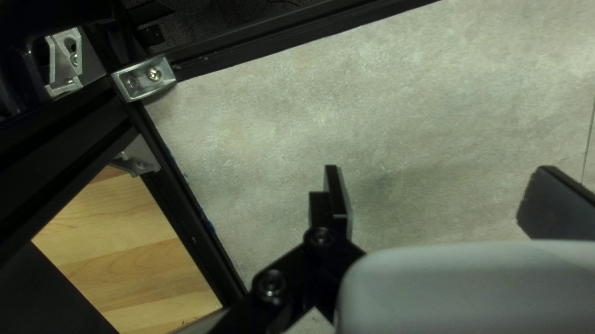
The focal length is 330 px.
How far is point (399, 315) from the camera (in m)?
0.067
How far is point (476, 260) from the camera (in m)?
0.077
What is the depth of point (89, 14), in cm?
27.5
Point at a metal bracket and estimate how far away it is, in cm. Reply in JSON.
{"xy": [145, 78], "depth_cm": 21.4}
